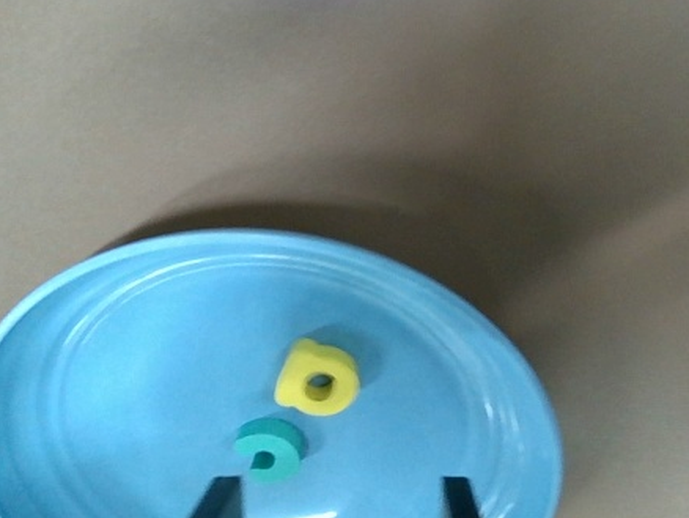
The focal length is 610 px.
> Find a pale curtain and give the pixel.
Pale curtain not found.
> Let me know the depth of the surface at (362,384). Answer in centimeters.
Around 20.5 centimetres.
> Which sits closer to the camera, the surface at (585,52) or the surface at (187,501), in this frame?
The surface at (585,52).
